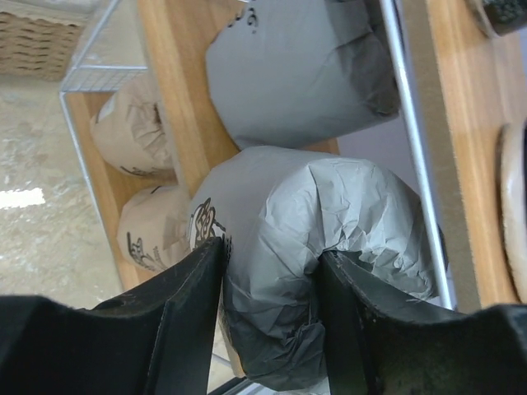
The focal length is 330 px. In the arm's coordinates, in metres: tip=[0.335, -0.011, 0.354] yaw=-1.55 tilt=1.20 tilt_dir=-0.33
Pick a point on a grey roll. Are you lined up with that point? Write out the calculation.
Grey roll: at (329, 223)
Where the gripper would land if it went straight down: (267, 241)
Error right in the image ≈ -0.001 m
Error up in the image ≈ 0.004 m
Image right, in the arm's axes = (cos(yaw), sin(yaw)) = (cos(-1.55), sin(-1.55)) = (0.021, -1.000)
Image up, in the arm's axes = (-sin(yaw), cos(yaw)) = (1.000, 0.021)
Move = error right × image right + error up × image up = -0.001 × (0.021, -1.000) + 0.004 × (1.000, 0.021) = (0.004, 0.001) m
Goal = tip + move = (0.335, -0.011) + (0.004, 0.001) = (0.339, -0.010) m
Length of the move = √(0.004² + 0.001²) = 0.004 m
Lined up (within 0.02 m)? 0.004 < 0.02, so yes
